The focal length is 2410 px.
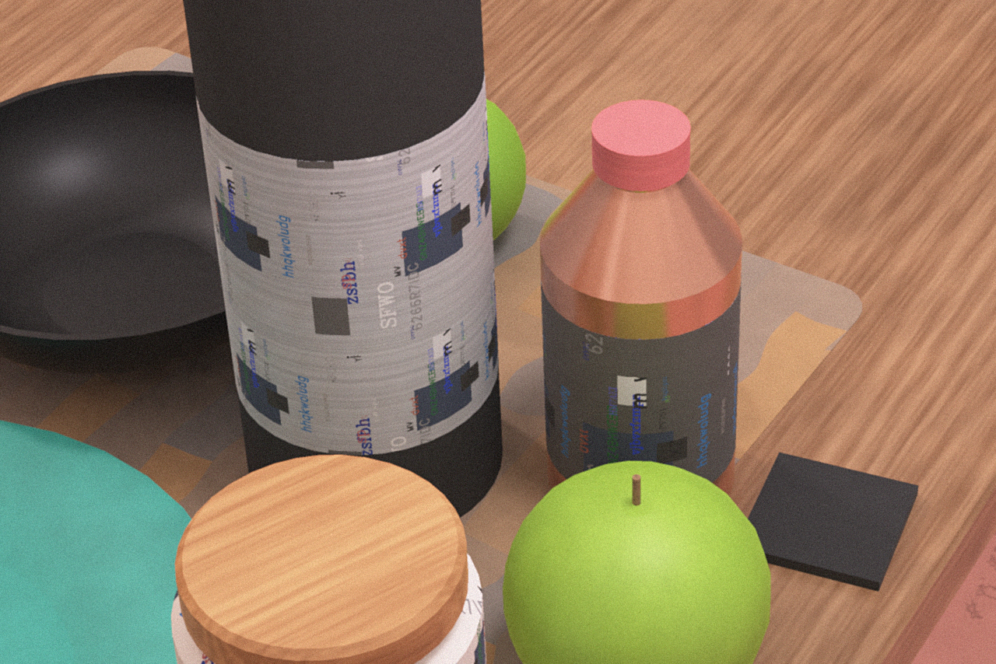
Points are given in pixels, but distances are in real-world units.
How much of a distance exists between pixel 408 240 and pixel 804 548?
6.73 inches

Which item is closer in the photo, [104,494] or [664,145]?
[664,145]

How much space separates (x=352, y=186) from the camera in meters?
0.707

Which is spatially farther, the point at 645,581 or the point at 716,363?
the point at 716,363

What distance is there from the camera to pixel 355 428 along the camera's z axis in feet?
2.515

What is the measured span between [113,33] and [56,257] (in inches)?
6.57

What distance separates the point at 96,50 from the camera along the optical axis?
104.3 cm

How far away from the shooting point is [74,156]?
0.944 m

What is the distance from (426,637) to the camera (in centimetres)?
57.8

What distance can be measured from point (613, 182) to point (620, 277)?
0.029 m

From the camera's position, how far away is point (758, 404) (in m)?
0.846

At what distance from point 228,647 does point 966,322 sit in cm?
39.2

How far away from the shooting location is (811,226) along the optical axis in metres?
0.926

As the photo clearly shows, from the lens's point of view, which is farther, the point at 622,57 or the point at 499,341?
the point at 622,57

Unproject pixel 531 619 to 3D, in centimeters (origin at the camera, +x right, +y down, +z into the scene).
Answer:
(1.0, 8.4, 70.1)

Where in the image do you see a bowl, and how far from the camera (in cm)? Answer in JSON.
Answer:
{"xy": [107, 226], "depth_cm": 93.5}

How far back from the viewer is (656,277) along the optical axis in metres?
0.734

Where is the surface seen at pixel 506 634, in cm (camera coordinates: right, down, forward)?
(0.3, 9.6, 76.5)
